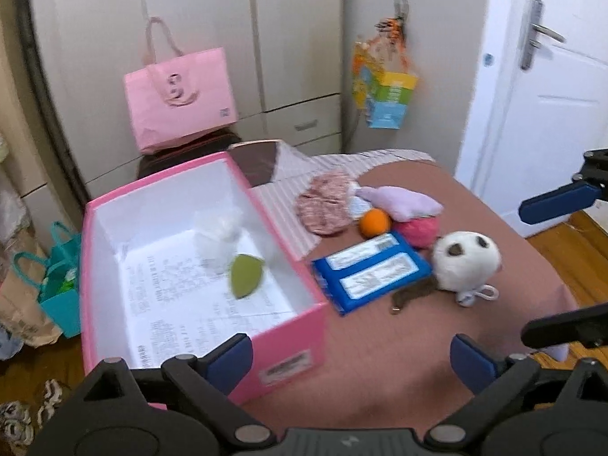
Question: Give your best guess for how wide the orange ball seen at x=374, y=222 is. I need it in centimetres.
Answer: 4.5 centimetres

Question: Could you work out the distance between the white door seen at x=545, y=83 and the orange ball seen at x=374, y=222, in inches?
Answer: 32.9 inches

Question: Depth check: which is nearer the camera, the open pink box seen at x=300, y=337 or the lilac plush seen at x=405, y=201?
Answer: the open pink box

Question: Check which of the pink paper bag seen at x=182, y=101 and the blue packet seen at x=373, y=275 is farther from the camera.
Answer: the pink paper bag

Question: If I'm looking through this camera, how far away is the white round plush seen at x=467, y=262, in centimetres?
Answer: 36.4 centimetres

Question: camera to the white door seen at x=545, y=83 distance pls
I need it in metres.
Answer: 0.787 metres

